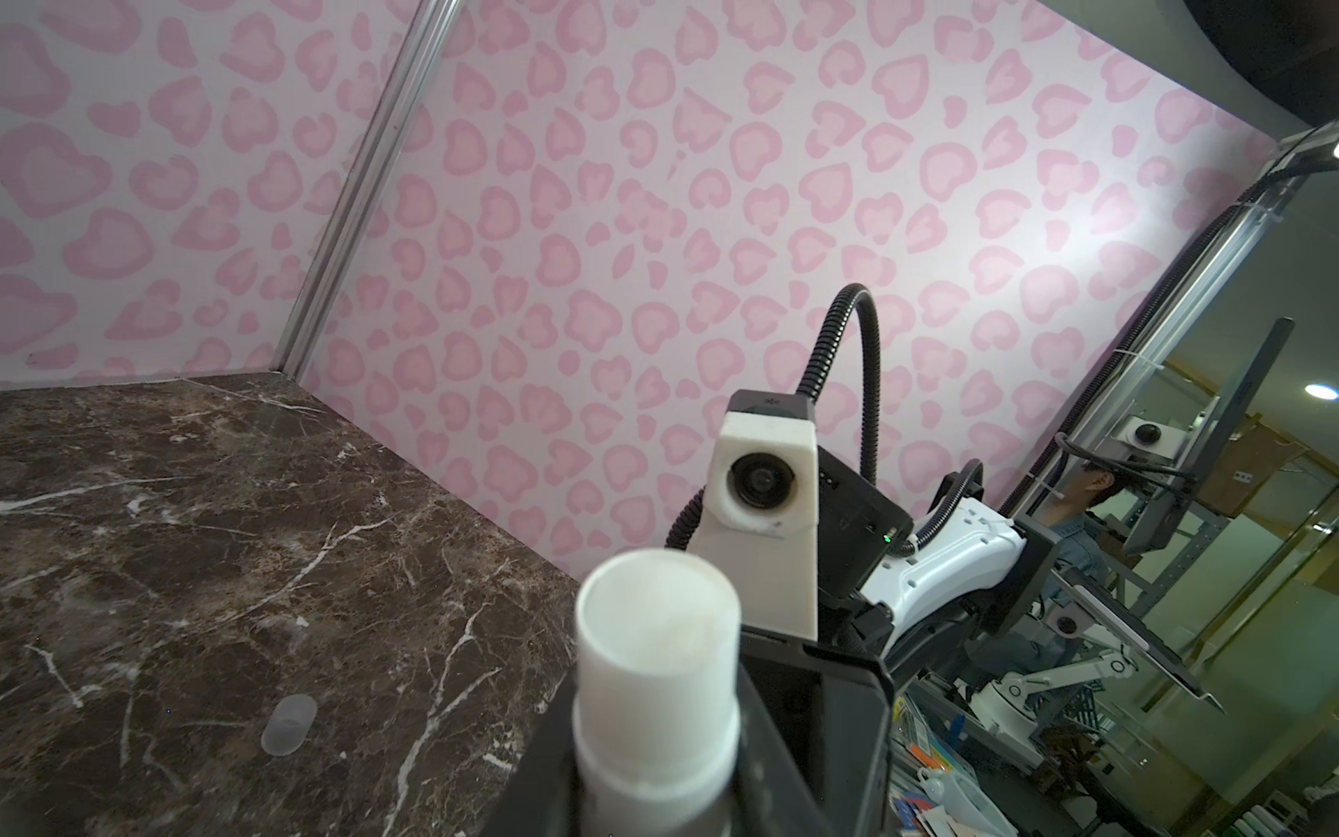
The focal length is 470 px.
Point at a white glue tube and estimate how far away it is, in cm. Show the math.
Position in the image: (657, 602)
Edges: (577, 692), (736, 693)
Apparent size = √((736 - 577)² + (693 - 692)²) = 159 px
Real size ≈ 2.2 cm
Distance from the camera = focal length × real size / apparent size = 470 × 2.2 / 159 = 6.5 cm
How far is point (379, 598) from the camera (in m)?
0.47
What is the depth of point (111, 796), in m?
0.26
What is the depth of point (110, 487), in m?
0.40
